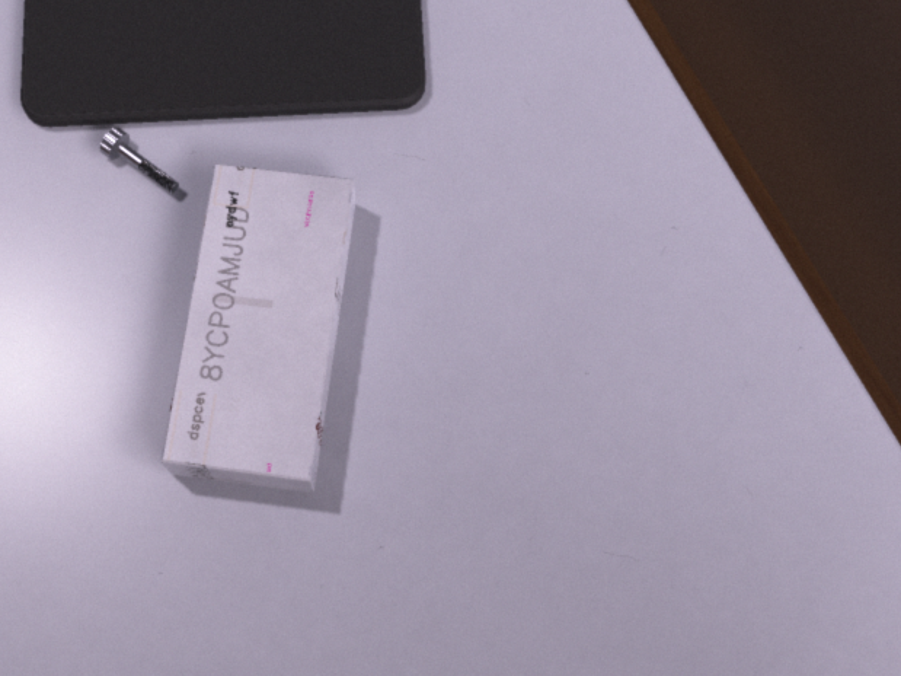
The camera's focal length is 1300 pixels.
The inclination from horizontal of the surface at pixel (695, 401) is 0°.
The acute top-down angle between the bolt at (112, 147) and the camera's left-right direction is 37°.
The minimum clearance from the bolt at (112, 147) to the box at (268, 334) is 0.6 inches.
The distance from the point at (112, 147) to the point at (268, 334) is 4.0 inches.
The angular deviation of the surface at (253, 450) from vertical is 90°.
